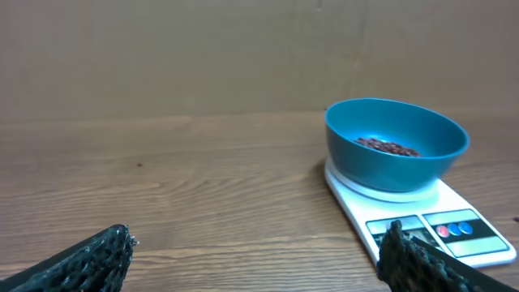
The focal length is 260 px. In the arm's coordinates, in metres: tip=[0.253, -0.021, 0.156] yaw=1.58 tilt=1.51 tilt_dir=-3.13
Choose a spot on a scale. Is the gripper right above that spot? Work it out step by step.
Scale: pixel (440, 219)
Going straight down, the gripper lands: below the picture
Gap right in the picture ≈ 0.212 m
Gap up in the picture ≈ 0.156 m
Picture right, in the arm's axes = (cos(yaw), sin(yaw)) = (cos(1.58), sin(1.58)) = (-0.009, 1.000)
Picture up, in the arm's axes = (-sin(yaw), cos(yaw)) = (-1.000, -0.009)
Move = gap right * picture right + gap up * picture up = 0.212 * (-0.009, 1.000) + 0.156 * (-1.000, -0.009) = (-0.158, 0.211) m
New position = tip + move = (0.253, -0.021) + (-0.158, 0.211) = (0.095, 0.190) m
Distance to move = sqrt((-0.158)^2 + 0.211^2) = 0.264 m
Lined up (within 0.02 m)? 0.264 >= 0.02, so no
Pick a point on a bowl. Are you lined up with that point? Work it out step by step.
Bowl: pixel (390, 121)
Going straight down, the gripper lands: below the picture
Gap right in the picture ≈ 0.202 m
Gap up in the picture ≈ 0.307 m
Picture right, in the arm's axes = (cos(yaw), sin(yaw)) = (cos(1.58), sin(1.58)) = (-0.009, 1.000)
Picture up, in the arm's axes = (-sin(yaw), cos(yaw)) = (-1.000, -0.009)
Move = gap right * picture right + gap up * picture up = 0.202 * (-0.009, 1.000) + 0.307 * (-1.000, -0.009) = (-0.309, 0.199) m
New position = tip + move = (0.253, -0.021) + (-0.309, 0.199) = (-0.056, 0.178) m
Distance to move = sqrt((-0.309)^2 + 0.199^2) = 0.368 m
Lined up (within 0.02 m)? 0.368 >= 0.02, so no
